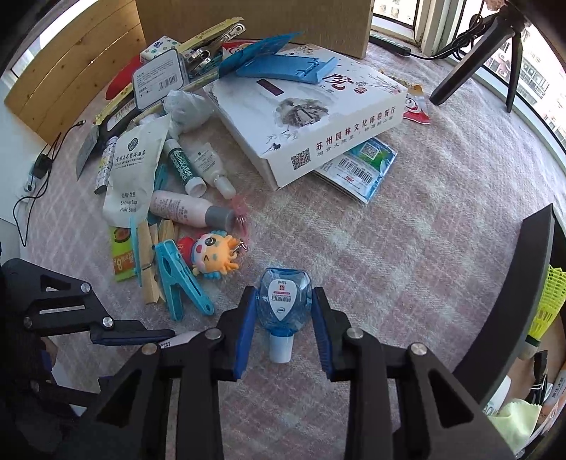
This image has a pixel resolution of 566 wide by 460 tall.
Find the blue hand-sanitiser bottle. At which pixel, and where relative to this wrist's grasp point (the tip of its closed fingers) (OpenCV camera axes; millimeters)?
(285, 304), offset (0, -1, -20)

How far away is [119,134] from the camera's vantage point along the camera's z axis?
206 mm

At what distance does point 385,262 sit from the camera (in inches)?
5.02

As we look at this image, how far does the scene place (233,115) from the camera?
12.3 cm

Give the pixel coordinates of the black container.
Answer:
[531, 283]

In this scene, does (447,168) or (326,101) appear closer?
(326,101)

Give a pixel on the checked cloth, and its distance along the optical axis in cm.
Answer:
[442,230], 12.6 cm

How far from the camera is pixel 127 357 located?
0.427 feet

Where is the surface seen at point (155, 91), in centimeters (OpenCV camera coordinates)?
(-14.8, -16.7, 17.8)

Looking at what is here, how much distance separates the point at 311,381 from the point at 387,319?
0.201 ft

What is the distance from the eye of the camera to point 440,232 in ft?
0.41

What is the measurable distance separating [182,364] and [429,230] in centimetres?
16.1

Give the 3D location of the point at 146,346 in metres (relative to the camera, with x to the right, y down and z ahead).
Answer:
(-0.052, 0.042, 0.063)

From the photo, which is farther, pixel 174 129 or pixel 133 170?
pixel 174 129

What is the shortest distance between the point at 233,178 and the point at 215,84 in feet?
0.29

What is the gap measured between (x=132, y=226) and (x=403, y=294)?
0.634ft

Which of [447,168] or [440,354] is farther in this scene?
[447,168]

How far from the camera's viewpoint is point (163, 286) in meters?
0.12

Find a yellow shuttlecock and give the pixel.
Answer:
(548, 304)

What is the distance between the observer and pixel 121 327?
10.1 centimetres

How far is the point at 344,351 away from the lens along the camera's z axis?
0.07 metres
